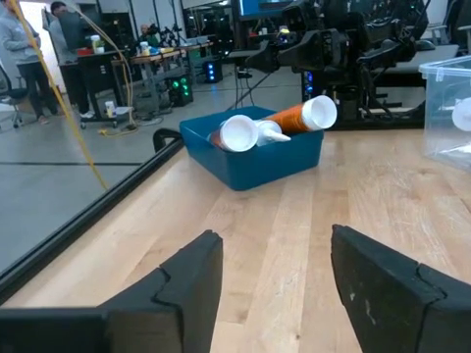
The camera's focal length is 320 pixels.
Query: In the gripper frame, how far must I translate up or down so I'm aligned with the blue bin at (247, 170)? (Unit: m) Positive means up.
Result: -0.096
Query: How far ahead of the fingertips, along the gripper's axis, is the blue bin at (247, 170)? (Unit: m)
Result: 0.365
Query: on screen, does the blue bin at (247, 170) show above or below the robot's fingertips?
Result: above
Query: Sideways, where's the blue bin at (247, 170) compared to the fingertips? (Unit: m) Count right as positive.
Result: -0.008
